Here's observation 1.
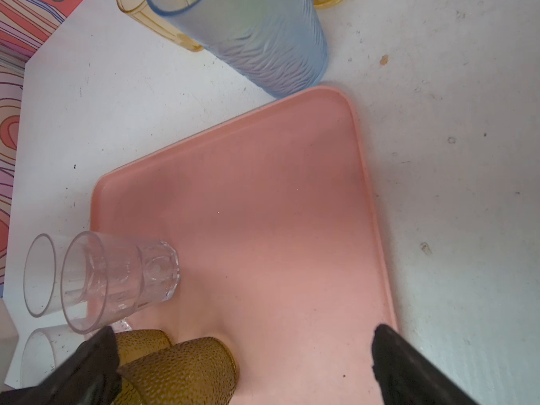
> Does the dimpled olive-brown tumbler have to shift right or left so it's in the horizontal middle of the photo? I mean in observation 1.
Right.
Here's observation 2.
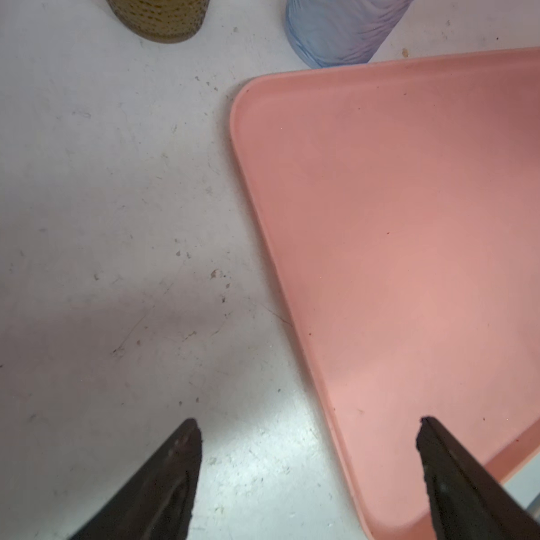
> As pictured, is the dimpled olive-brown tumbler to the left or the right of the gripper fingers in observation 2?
Left.
